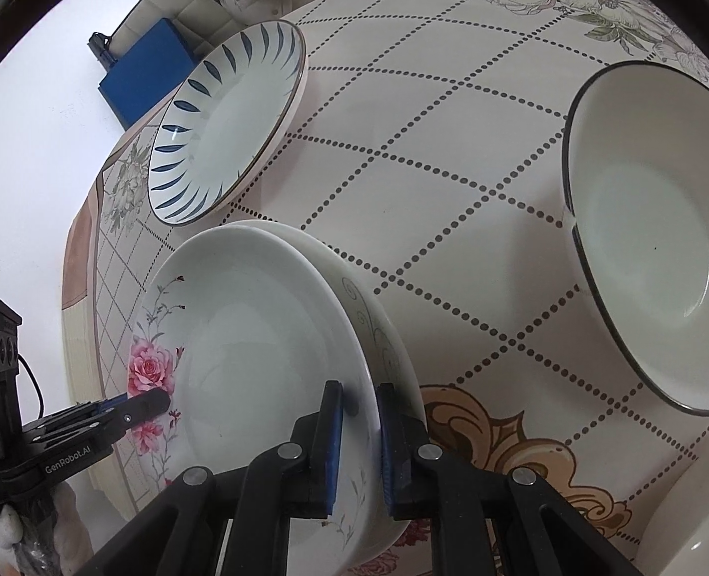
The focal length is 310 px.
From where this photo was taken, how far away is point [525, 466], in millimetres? 109 millimetres
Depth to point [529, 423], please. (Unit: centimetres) 11.1 centimetres
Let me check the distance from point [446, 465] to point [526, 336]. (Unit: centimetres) 7.3 centimetres
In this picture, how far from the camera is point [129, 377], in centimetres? 17.9 centimetres
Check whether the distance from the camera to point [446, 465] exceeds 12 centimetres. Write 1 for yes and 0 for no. 0
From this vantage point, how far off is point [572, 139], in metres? 0.061 metres
